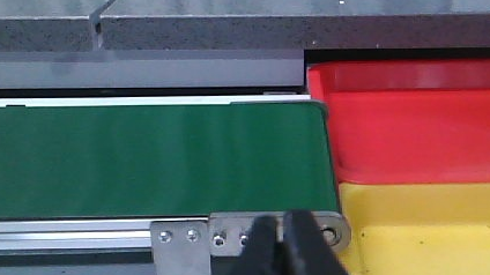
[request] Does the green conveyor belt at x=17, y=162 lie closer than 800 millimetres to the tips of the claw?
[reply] Yes
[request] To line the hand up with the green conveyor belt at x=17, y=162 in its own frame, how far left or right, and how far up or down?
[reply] Left: 180 millimetres, then down: 102 millimetres
